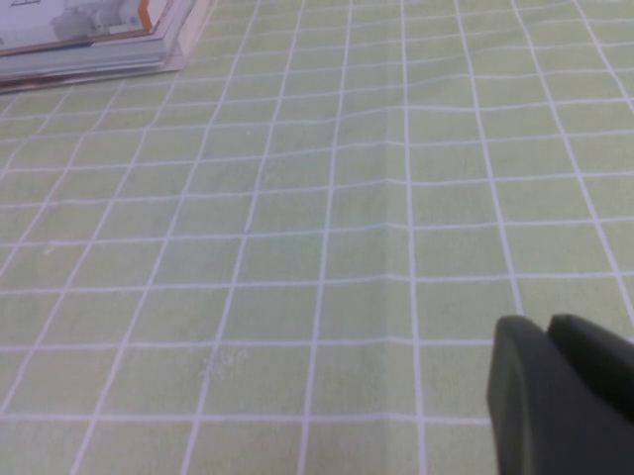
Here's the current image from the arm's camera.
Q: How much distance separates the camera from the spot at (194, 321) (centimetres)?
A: 30.6 cm.
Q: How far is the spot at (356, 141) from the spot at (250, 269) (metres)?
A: 0.129 m.
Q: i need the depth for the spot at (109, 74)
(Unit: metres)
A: 0.531 m.
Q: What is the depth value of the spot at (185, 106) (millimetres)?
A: 475 mm.
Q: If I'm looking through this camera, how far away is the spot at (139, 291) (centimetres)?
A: 32.9 cm.
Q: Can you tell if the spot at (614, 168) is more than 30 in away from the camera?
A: No.
